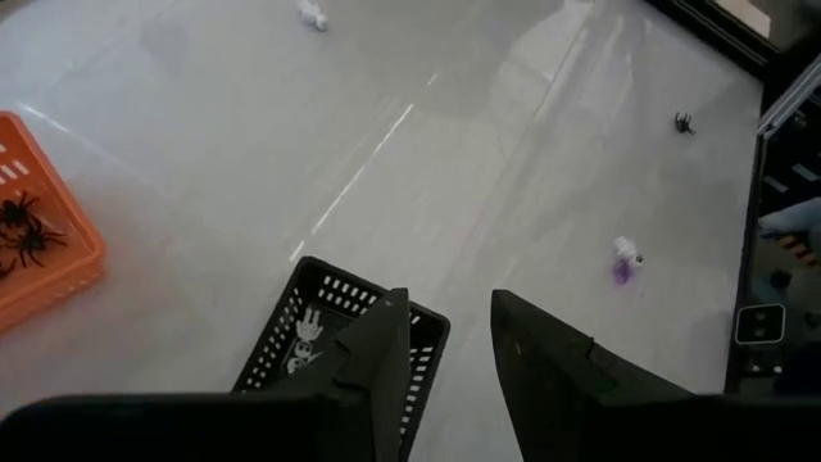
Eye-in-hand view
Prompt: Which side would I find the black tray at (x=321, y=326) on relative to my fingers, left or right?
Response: Easy: left.

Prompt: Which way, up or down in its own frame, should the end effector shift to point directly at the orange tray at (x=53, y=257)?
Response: Go down.

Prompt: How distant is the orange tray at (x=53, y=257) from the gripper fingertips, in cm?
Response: It measures 30.2cm.

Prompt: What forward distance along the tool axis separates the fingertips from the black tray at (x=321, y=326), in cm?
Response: Something like 16.8cm.

